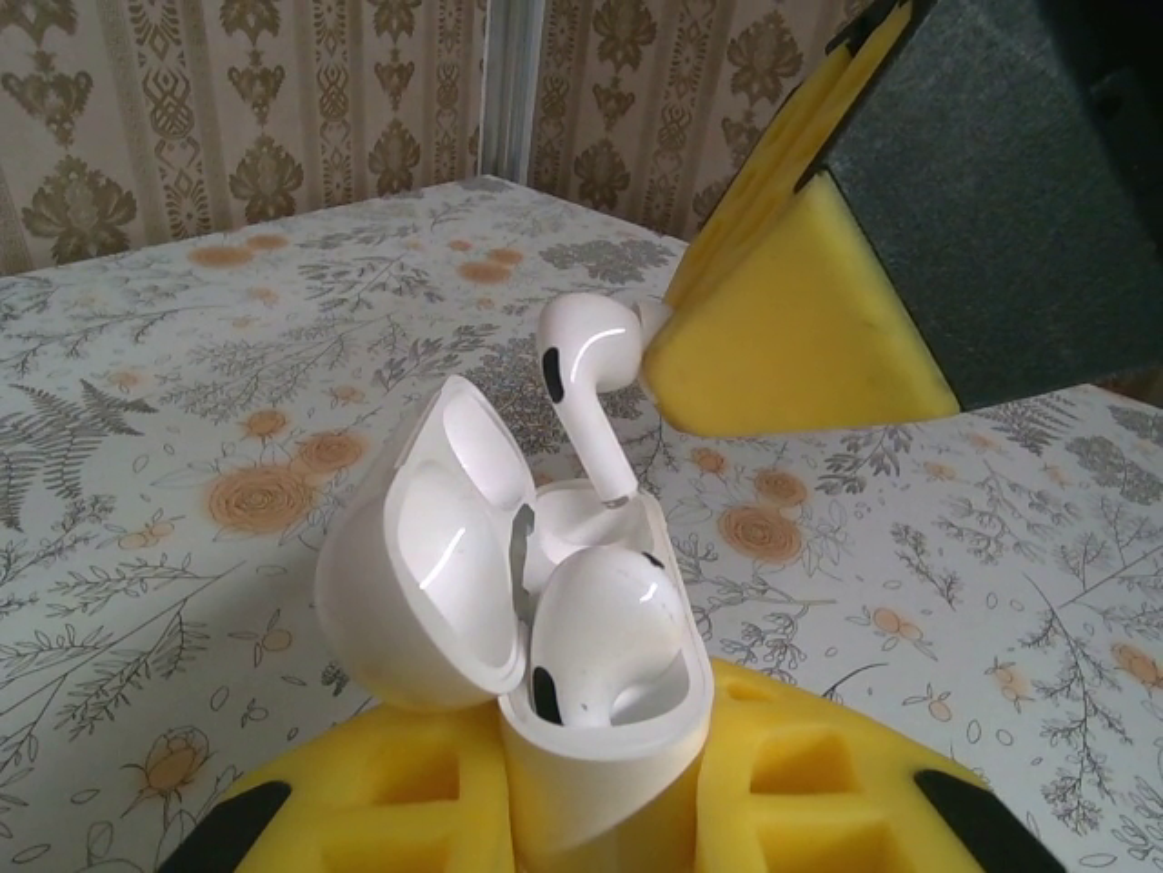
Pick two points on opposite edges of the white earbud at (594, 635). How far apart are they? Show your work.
Real span ≈ 1.4 cm
Opposite edges: (531, 632), (680, 641)
Span in the image = √((680 − 531)² + (641 − 632)²) = 149 px
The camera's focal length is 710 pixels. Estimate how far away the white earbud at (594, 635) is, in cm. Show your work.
Depth = focal length × real span / span in the image = 710 × 1.4 / 149 = 6.7 cm
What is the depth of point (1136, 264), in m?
0.082
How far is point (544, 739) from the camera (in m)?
0.062
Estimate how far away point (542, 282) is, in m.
0.532
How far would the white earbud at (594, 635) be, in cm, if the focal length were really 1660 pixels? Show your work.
Depth = focal length × real span / span in the image = 1660 × 1.4 / 149 = 15.6 cm
